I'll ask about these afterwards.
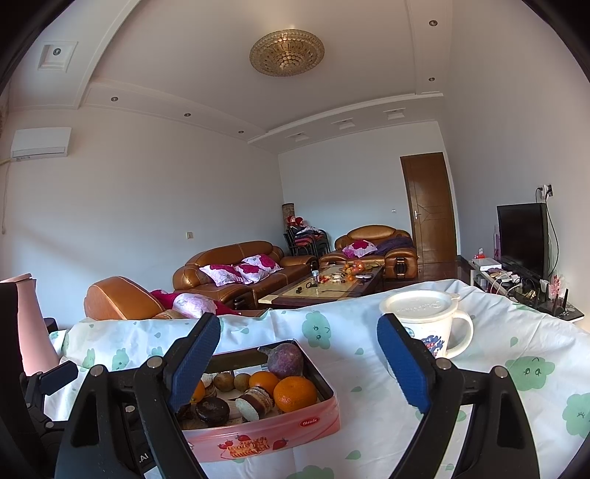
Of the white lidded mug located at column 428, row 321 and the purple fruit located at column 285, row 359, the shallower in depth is the white lidded mug.
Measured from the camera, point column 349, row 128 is 3.8 m away.
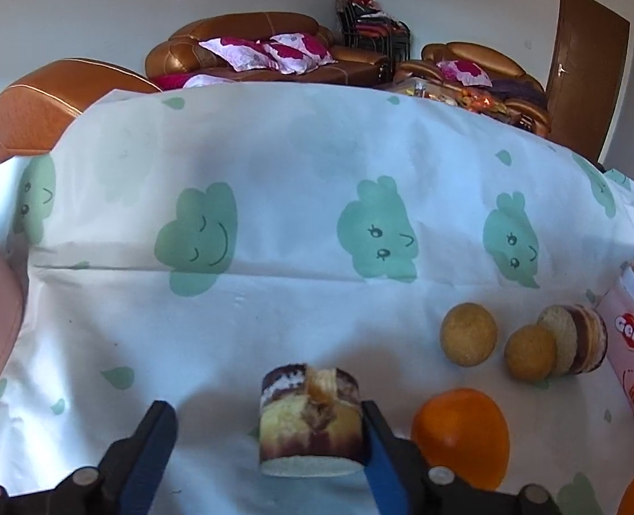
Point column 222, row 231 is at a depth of 0.2 m.
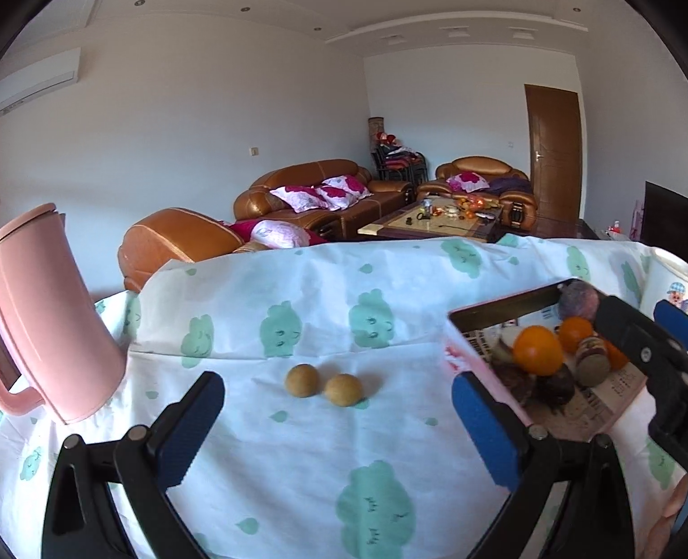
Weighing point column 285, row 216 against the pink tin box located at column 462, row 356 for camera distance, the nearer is the pink tin box located at column 462, row 356.
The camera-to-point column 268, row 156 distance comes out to 2.7 m.
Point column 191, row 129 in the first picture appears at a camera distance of 2.8 m.
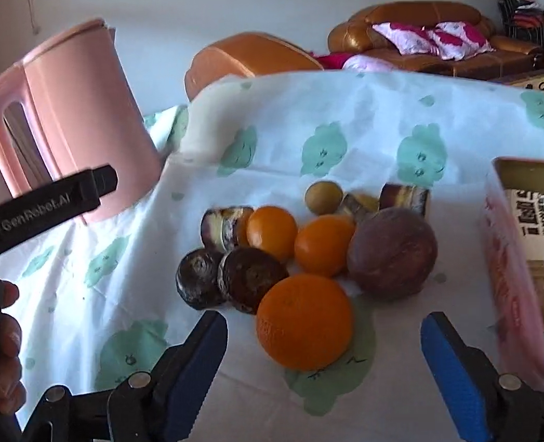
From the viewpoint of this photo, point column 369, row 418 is 0.1 m away.
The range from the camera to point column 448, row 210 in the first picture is 3.5 m.
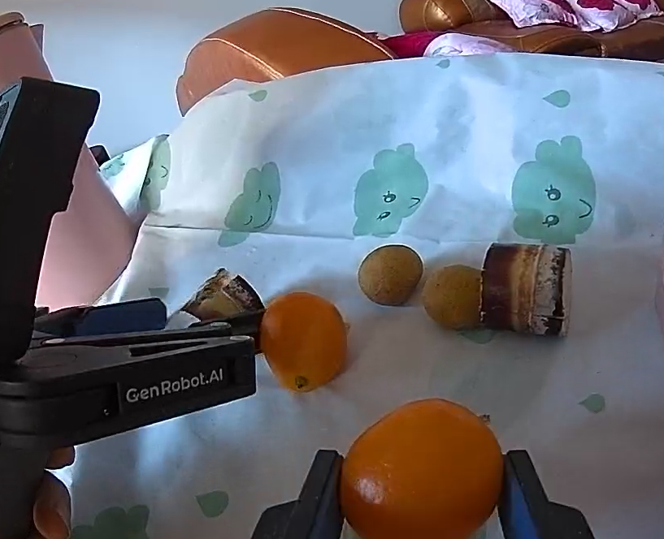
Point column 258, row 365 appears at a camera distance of 0.2 m.
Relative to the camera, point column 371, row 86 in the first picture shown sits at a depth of 2.5 m.
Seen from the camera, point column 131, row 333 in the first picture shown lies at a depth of 0.3 m.
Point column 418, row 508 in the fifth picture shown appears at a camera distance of 0.1 m.
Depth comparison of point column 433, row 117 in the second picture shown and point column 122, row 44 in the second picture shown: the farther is point column 122, row 44 in the second picture shown.
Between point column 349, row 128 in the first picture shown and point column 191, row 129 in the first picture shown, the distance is 2.9 m.
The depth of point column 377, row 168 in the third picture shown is 4.1 m.
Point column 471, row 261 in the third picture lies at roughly 0.3 m from the camera.
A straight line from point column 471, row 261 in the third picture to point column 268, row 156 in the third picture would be 2.9 m long.
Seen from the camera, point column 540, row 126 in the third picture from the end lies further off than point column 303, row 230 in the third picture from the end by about 1.4 m.
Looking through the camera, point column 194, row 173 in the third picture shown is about 2.0 m away.
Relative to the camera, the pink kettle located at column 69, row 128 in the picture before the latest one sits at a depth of 0.3 m.
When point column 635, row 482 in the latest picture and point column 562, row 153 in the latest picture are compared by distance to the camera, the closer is point column 635, row 482 in the latest picture.
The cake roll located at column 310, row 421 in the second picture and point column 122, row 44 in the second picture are 2.5 m apart.
